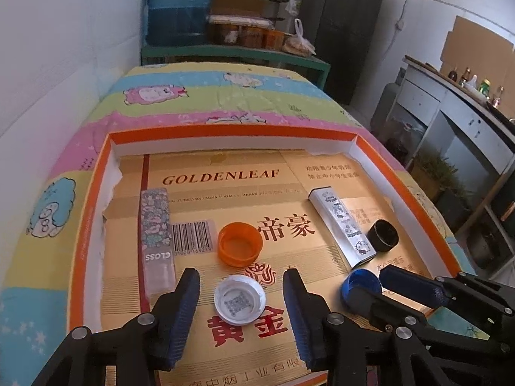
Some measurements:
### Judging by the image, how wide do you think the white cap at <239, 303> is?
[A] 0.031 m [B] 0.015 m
[A] 0.031 m

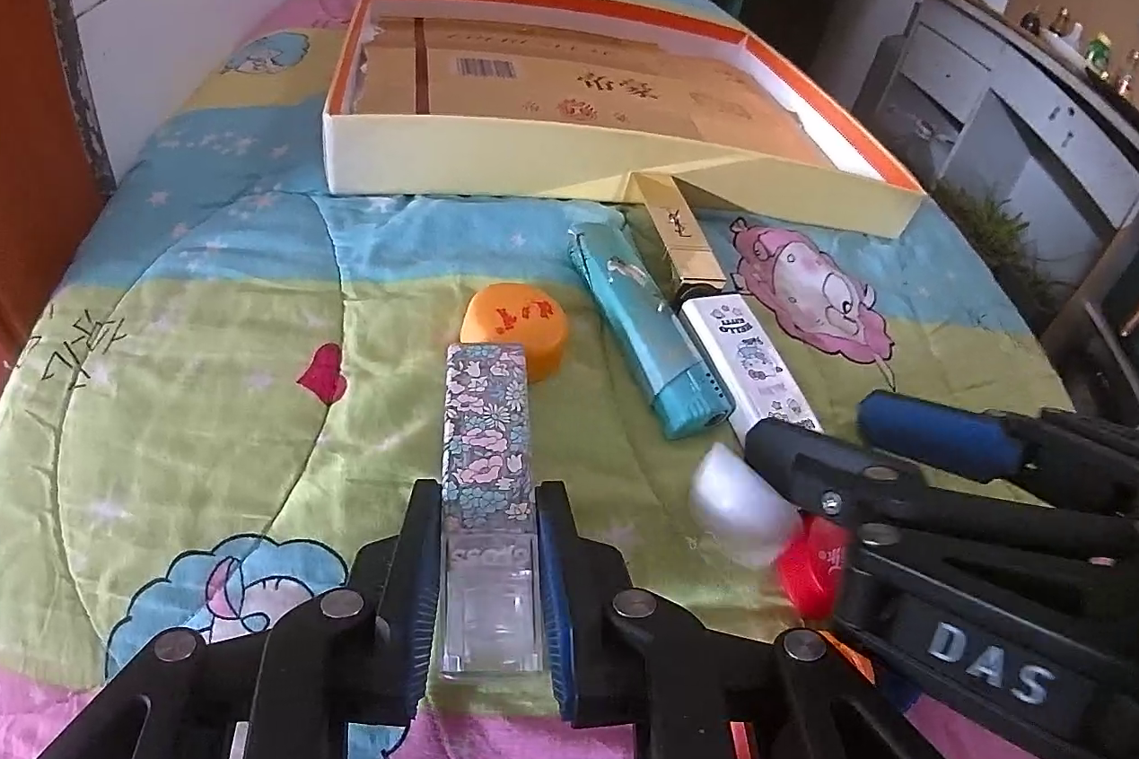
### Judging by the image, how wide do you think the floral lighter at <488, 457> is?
0.019 m

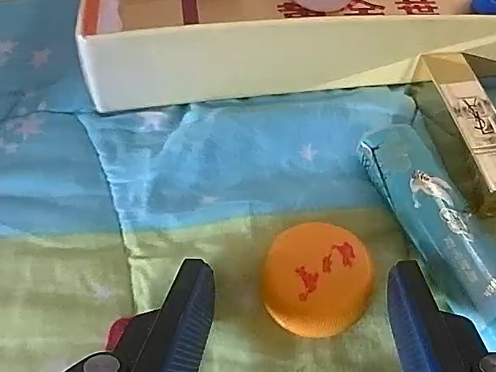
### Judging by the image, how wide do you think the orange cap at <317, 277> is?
0.030 m

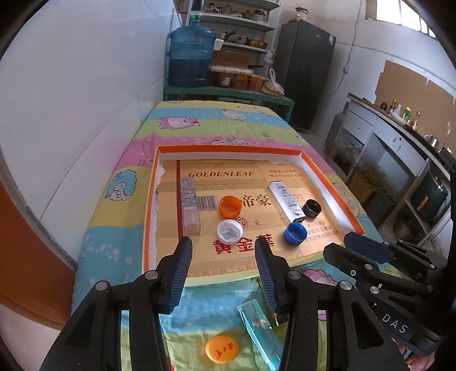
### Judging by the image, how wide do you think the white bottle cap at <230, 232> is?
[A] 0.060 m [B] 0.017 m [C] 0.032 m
[C] 0.032 m

